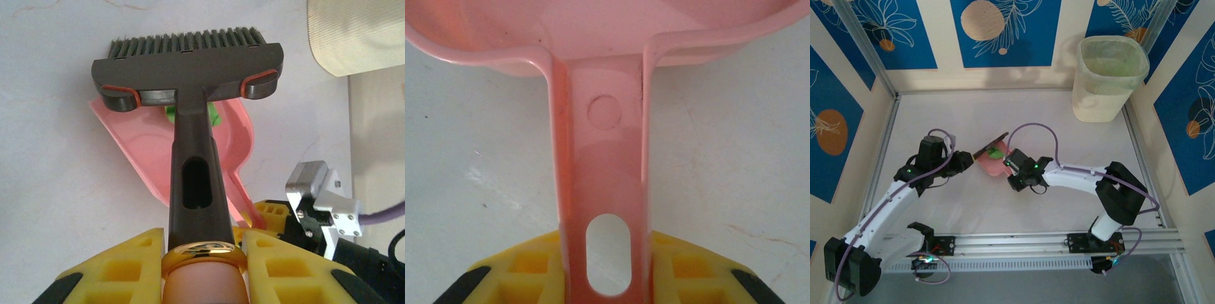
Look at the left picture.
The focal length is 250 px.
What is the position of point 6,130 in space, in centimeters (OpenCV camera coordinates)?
(-14.8, -1.6, 18.5)

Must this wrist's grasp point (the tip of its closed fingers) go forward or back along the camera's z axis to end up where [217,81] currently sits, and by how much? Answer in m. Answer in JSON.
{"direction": "forward", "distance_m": 0.078}

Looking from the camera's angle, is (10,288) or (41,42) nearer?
(10,288)

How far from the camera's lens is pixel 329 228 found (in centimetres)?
18.0

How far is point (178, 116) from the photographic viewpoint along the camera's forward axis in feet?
0.470

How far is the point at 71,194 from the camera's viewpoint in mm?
212

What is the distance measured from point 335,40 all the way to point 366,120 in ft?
1.031

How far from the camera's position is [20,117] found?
0.191 metres

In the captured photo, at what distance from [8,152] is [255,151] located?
1.011ft

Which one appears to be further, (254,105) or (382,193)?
(382,193)

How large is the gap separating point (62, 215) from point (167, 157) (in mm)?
112

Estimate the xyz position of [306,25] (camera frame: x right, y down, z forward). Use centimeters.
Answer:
(22.7, -27.7, 54.0)

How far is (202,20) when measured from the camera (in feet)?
1.079

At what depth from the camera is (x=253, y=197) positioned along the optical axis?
381 millimetres

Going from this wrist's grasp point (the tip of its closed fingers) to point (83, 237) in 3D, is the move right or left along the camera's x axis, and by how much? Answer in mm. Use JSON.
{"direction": "left", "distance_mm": 106}

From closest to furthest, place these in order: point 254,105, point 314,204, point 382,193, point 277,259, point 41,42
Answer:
point 277,259
point 314,204
point 41,42
point 254,105
point 382,193

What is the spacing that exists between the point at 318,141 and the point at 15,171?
0.537 metres

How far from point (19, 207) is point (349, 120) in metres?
0.761

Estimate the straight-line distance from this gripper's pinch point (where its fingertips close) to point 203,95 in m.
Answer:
0.097

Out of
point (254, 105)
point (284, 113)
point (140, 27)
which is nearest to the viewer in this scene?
point (140, 27)

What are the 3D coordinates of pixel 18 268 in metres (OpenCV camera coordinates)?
(-0.138, 0.088, 0.185)

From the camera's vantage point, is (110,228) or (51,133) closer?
(51,133)

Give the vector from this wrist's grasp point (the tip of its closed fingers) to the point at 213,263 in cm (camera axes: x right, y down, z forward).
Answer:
(0.2, 0.0, -1.7)

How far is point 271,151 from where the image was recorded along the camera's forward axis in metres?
0.420

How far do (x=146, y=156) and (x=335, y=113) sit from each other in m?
0.541

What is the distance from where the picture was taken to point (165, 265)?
0.256ft

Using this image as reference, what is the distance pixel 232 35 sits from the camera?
0.227 metres
